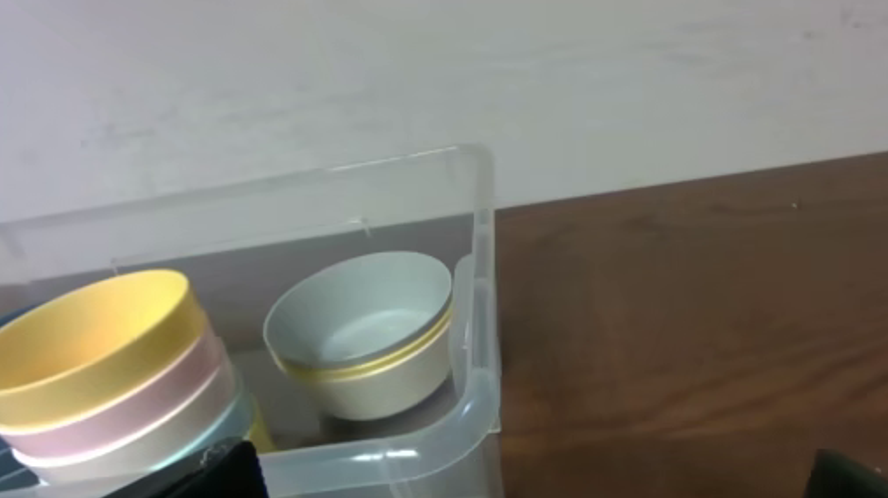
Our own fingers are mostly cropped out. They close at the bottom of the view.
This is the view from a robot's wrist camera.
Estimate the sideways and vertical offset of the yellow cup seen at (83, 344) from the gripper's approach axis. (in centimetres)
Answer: 18.3 centimetres left, then 4.7 centimetres down
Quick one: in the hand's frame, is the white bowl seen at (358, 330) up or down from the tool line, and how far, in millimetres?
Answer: 127 millimetres down
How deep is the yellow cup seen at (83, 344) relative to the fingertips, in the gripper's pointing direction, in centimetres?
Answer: 12.8 centimetres
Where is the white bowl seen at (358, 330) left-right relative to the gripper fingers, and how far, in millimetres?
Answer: 121 millimetres left
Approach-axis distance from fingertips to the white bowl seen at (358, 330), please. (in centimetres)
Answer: 28.4 centimetres
